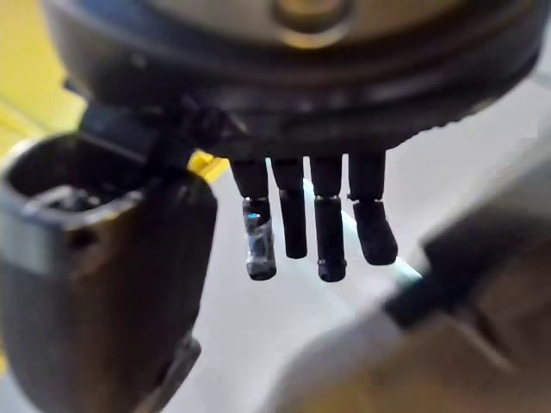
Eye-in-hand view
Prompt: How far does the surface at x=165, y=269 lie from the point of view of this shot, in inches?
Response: 2.5 in

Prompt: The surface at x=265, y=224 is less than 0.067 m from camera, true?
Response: no

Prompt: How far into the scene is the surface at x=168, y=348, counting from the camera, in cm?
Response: 8.0 cm

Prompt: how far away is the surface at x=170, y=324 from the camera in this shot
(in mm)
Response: 75 mm

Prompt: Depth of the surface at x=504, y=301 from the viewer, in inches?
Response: 5.7 in

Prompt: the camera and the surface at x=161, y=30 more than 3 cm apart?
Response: yes

